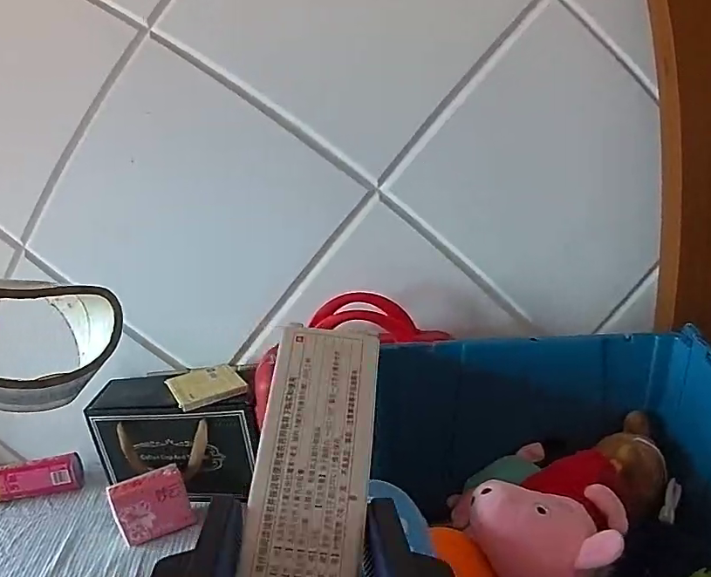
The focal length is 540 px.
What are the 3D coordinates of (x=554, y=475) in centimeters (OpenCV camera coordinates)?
(17.7, 15.6, 42.5)

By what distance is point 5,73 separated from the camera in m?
0.716

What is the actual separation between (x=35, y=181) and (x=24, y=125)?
0.101 m

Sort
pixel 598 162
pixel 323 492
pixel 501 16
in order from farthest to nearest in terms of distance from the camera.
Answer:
pixel 598 162
pixel 501 16
pixel 323 492

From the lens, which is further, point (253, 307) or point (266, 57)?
point (253, 307)

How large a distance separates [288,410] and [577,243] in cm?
78.1

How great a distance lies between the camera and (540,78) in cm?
73.2

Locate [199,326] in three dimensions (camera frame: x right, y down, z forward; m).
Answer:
(-0.255, 0.059, 0.851)

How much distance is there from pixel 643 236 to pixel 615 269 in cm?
7.6

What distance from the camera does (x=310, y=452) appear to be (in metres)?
0.119

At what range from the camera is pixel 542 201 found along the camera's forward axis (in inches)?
31.02

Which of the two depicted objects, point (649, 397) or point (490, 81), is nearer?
point (649, 397)

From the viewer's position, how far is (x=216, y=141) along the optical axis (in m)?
0.765

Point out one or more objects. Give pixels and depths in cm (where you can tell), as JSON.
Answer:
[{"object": "tape roll", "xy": [28, 342]}, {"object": "pink pig", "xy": [534, 527], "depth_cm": 33.4}, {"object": "pink packet", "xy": [149, 507], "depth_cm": 70.1}, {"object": "flat printed box", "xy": [310, 465], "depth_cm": 11.7}, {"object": "black gift box", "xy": [171, 444], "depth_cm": 76.2}]

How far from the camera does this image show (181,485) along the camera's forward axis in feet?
2.389

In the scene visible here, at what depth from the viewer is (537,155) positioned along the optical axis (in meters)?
0.768

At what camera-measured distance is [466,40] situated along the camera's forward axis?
0.719m

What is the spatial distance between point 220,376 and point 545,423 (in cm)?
48.5
